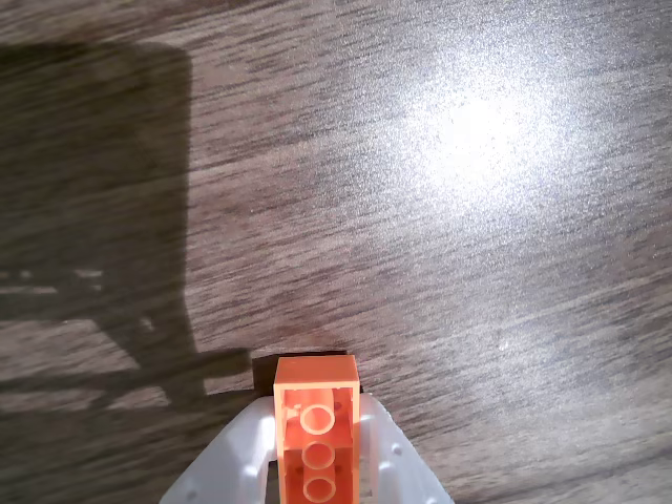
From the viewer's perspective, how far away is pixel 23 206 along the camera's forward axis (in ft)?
0.267

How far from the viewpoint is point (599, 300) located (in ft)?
0.295

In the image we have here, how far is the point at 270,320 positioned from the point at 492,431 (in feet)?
0.214

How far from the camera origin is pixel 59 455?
9.5 centimetres

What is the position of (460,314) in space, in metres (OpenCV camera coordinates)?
(0.037, 0.010, 0.089)

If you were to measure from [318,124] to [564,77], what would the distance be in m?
0.056

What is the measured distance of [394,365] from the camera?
0.305 ft

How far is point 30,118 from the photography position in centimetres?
7.8

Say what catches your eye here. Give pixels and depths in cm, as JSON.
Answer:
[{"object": "lego block", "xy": [316, 421], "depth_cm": 8.3}]

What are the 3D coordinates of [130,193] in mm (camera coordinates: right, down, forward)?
(-40, -18, 83)

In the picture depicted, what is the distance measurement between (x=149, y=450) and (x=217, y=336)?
37mm

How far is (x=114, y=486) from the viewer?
0.322 feet

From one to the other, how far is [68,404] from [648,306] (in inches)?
5.84

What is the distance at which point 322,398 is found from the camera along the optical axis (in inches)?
3.28

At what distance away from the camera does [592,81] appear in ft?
0.266
